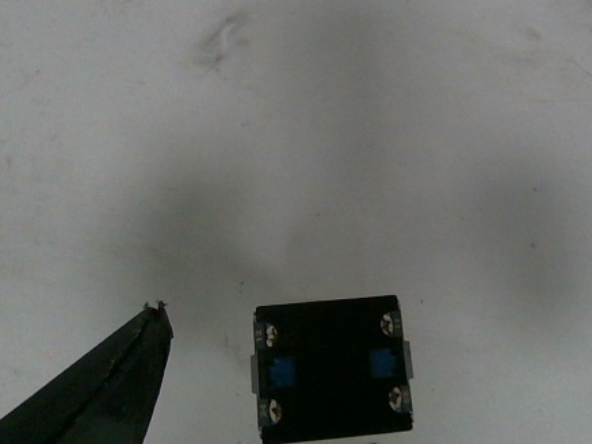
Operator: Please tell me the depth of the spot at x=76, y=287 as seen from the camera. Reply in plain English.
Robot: 20 cm, roughly.
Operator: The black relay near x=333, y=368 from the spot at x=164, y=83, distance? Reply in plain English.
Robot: It comes to 15 cm.
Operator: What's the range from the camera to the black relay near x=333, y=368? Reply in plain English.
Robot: That's 12 cm.
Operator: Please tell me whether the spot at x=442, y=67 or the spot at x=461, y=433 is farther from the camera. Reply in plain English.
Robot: Probably the spot at x=442, y=67.
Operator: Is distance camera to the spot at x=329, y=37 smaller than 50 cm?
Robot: Yes
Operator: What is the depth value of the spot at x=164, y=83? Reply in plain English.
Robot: Estimated at 22 cm.
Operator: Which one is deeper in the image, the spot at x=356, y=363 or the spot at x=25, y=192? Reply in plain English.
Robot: The spot at x=25, y=192 is the farther one.
